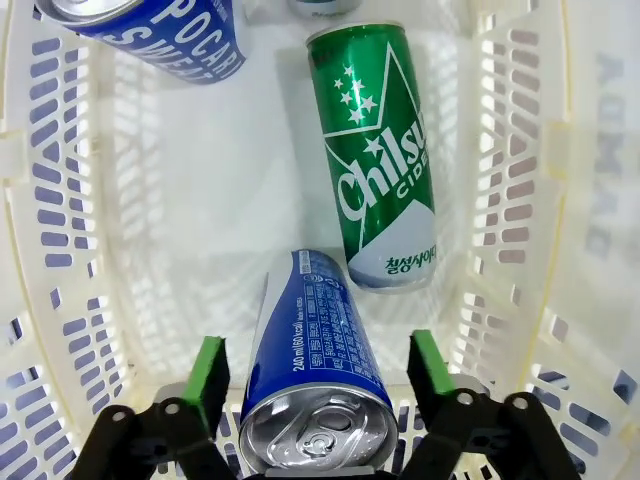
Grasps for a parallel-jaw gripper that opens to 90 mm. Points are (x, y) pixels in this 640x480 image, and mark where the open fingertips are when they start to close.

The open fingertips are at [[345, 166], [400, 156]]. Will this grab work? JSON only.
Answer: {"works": false, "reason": "too_narrow"}

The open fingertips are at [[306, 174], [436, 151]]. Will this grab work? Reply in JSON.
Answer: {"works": true}

